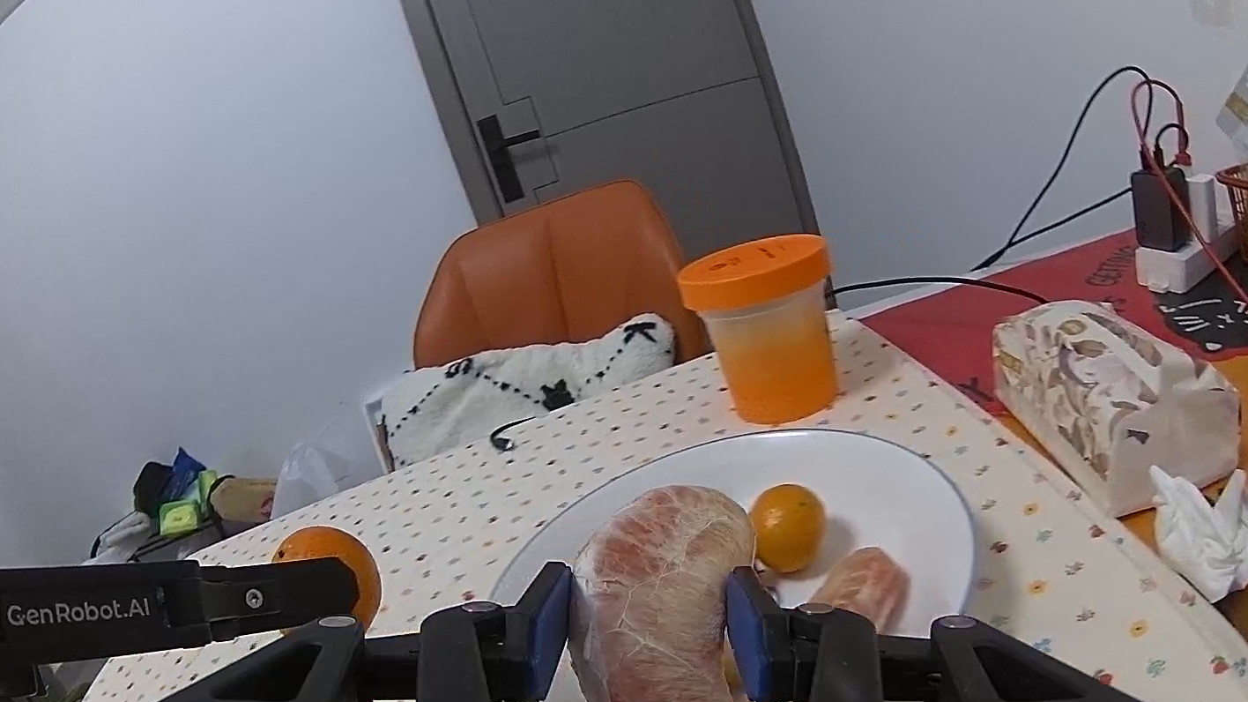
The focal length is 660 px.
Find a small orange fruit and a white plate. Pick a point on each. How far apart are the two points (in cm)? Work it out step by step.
Small orange fruit: at (789, 516), depth ≈ 27.7 cm
White plate: at (887, 496), depth ≈ 28.5 cm
Gap across the image ≈ 4.8 cm
Depth gap = 28.5 - 27.7 = 0.8 cm
Distance = √(gap across the image² + depth gap²) = √(4.8² + 0.8²) = 4.9 cm
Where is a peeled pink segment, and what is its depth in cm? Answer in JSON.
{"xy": [646, 603], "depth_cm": 12.1}
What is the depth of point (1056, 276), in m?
0.521
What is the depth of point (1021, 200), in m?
0.910
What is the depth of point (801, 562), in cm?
27.9
